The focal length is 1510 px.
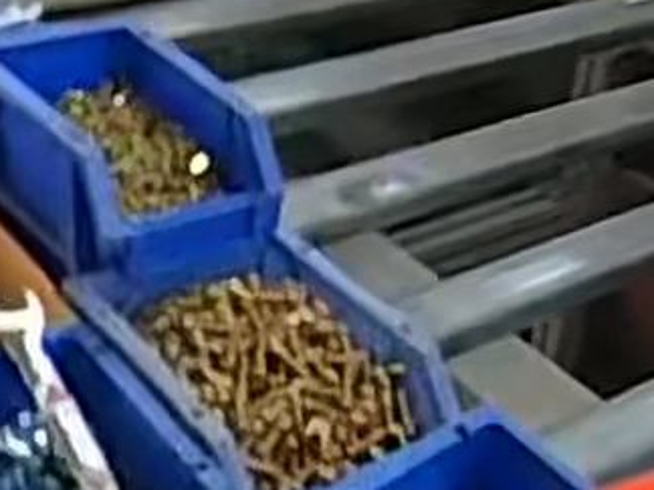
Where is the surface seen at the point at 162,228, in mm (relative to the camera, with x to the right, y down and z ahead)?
(-79, -9, 779)

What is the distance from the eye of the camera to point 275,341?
0.749m

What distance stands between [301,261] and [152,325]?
8.7 centimetres

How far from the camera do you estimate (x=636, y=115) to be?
1234mm

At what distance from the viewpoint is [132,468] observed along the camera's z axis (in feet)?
2.292

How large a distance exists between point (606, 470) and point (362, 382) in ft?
0.950

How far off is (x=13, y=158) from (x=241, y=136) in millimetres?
121

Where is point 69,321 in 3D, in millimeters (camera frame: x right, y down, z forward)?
(-117, 35, 746)

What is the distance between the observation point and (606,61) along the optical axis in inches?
61.22

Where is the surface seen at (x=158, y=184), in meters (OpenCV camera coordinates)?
(-0.086, -0.032, 0.823)

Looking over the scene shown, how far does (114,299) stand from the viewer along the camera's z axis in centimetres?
77.4

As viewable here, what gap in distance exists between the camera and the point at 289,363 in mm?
737

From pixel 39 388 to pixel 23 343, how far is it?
28 mm

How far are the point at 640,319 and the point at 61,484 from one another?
4.386 feet

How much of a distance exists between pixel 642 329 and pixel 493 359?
702 millimetres

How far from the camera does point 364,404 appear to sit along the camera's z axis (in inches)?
28.61

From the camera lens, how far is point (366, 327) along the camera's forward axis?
762 mm

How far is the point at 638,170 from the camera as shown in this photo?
5.962ft
